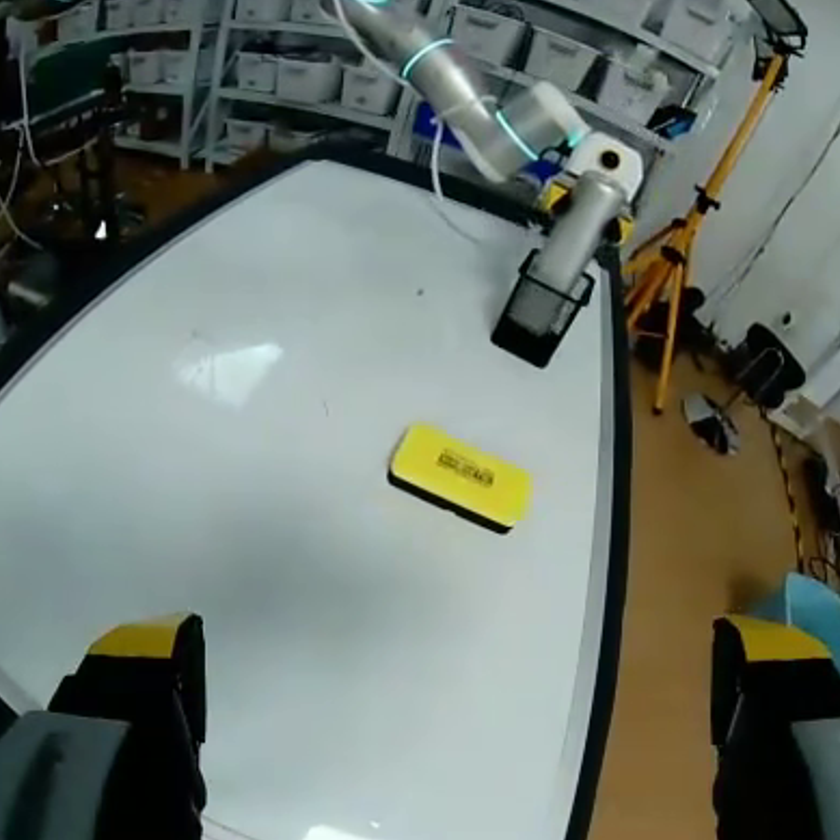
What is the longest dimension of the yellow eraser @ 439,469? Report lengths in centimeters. roughly 11.0 centimeters
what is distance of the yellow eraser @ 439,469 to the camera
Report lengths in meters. roughly 0.350 meters
